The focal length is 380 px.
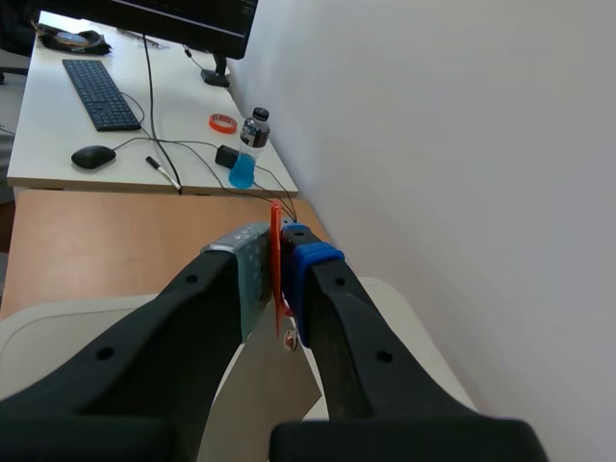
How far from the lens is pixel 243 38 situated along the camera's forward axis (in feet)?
4.10

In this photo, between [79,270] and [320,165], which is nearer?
[79,270]

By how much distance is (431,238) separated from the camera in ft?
2.42

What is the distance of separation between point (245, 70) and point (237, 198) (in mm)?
730

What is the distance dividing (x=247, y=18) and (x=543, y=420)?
1.30 m

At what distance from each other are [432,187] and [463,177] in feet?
0.23

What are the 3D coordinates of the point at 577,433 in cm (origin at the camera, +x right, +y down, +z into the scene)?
(37.1, 28.9, 52.4)

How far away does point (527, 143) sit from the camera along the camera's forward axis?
0.57 metres

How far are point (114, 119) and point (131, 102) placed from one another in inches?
6.16

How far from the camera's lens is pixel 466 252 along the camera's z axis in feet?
2.20

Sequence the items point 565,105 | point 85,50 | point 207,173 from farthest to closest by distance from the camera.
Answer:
1. point 85,50
2. point 207,173
3. point 565,105

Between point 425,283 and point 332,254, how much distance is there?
694 millimetres

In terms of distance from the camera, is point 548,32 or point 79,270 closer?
point 548,32

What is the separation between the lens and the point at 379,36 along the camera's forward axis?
0.84 meters

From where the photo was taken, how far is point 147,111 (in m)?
1.15

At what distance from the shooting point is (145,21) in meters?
1.12

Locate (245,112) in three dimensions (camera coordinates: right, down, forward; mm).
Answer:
(-267, -460, 1485)

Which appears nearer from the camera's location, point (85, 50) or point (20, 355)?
point (20, 355)

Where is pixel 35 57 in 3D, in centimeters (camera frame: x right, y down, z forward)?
(-85.9, -53.0, 114.6)

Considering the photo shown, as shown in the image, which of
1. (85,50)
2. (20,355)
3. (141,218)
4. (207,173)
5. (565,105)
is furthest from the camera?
(85,50)

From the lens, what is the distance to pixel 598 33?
490 mm

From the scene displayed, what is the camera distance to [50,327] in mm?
383

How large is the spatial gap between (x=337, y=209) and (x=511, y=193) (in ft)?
1.57
